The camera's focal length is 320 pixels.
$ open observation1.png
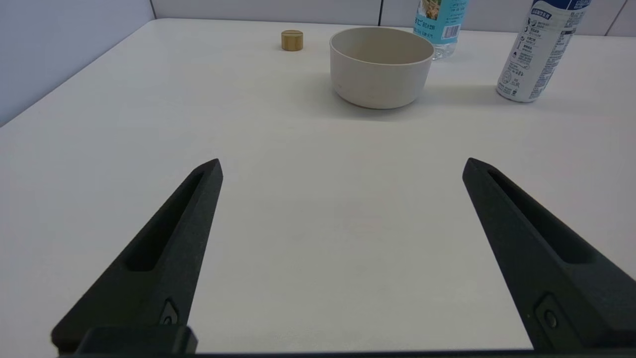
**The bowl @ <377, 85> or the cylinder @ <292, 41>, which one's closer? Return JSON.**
{"value": "bowl"}

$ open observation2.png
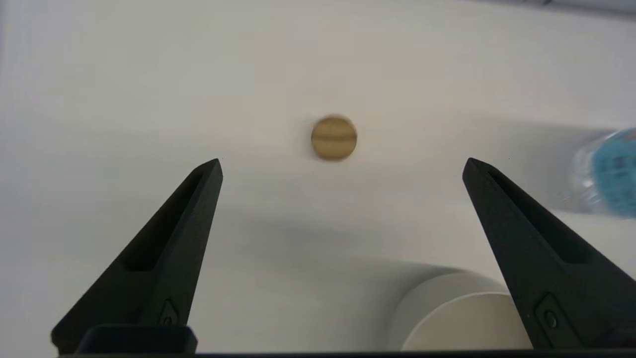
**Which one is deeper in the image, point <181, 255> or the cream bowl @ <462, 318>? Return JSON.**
{"value": "cream bowl @ <462, 318>"}

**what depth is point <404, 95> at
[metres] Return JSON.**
{"value_m": 0.249}

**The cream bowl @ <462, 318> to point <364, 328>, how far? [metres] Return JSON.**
{"value_m": 0.077}

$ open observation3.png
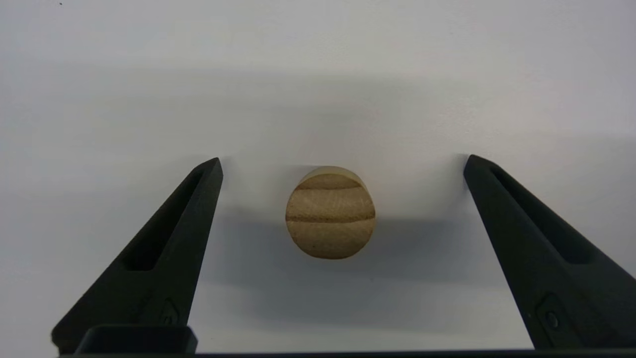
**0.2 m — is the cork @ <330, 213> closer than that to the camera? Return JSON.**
{"value": true}

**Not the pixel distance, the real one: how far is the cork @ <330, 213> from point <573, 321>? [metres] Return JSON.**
{"value_m": 0.069}

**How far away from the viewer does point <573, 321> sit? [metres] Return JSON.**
{"value_m": 0.068}

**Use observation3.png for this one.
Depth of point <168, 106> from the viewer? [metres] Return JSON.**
{"value_m": 0.132}

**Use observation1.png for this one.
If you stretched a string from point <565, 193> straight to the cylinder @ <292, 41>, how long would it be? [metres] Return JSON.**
{"value_m": 0.377}

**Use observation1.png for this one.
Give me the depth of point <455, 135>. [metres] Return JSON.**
{"value_m": 0.320}

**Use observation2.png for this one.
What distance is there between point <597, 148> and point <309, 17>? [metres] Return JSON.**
{"value_m": 0.226}

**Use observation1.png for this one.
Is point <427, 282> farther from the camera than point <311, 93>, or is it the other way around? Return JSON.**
{"value": "point <311, 93>"}

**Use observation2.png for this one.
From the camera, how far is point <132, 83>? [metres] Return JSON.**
{"value_m": 0.260}

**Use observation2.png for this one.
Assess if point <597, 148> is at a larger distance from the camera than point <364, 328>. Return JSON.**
{"value": false}

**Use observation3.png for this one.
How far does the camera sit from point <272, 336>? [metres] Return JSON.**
{"value_m": 0.154}

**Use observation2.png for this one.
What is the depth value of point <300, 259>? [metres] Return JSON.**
{"value_m": 0.262}

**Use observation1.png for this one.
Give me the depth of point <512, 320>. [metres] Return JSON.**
{"value_m": 0.190}

